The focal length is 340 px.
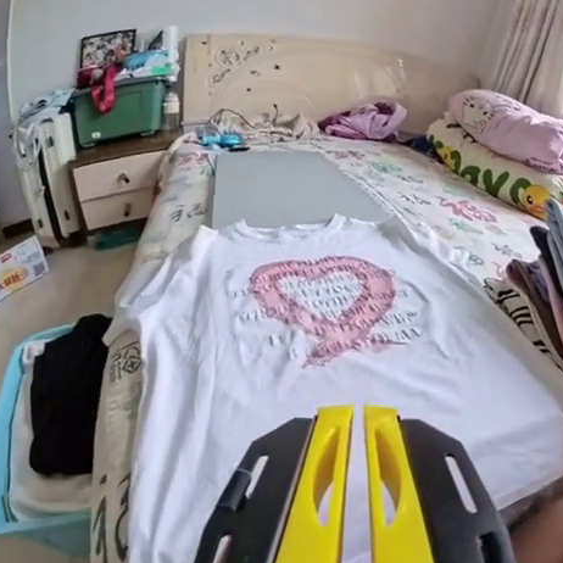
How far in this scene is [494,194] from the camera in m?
1.42

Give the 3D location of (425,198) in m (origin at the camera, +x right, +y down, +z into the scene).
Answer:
(0.494, -0.324, 1.176)

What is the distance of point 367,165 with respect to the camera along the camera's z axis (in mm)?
1534

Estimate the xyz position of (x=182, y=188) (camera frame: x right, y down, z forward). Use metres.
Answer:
(-0.344, -0.332, 1.197)

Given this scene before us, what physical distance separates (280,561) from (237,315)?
48.3cm

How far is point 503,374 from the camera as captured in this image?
42.0 cm

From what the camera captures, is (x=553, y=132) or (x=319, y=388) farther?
(x=553, y=132)

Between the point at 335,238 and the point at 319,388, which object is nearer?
the point at 319,388

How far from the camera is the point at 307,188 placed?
1.12 metres

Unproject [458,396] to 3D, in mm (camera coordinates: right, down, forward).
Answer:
(229, 140, 383)

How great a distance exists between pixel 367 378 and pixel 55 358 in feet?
2.51

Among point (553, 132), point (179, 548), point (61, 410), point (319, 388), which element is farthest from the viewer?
point (553, 132)

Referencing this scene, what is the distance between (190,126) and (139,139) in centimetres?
34.3

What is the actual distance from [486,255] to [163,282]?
77.1 centimetres

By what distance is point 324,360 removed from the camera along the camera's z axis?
0.44 m

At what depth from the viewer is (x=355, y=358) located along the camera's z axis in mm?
442

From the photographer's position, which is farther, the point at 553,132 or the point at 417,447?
the point at 553,132

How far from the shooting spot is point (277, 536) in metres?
0.06

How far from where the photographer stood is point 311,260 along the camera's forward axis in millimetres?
694

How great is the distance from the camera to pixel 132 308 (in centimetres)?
59.1

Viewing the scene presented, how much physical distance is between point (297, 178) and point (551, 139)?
3.463 feet

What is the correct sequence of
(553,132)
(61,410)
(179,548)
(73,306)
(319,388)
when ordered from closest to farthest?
1. (179,548)
2. (319,388)
3. (61,410)
4. (553,132)
5. (73,306)

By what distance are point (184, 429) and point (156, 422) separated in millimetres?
36
